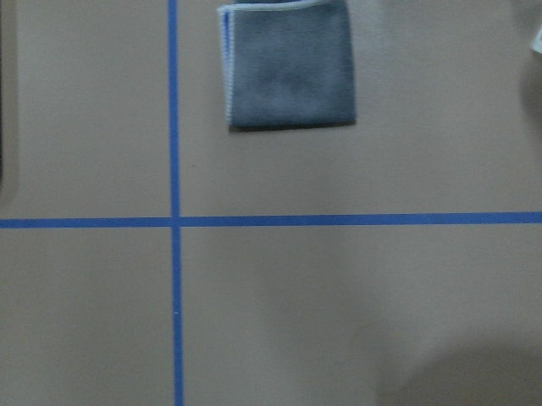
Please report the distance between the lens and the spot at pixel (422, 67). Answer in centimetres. I'd estimate 36.1 centimetres.
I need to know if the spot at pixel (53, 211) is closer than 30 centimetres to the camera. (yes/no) No.
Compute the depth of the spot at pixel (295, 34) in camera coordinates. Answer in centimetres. Approximately 37.9 centimetres.
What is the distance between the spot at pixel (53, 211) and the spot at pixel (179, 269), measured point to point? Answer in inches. Estimated: 6.3 inches.
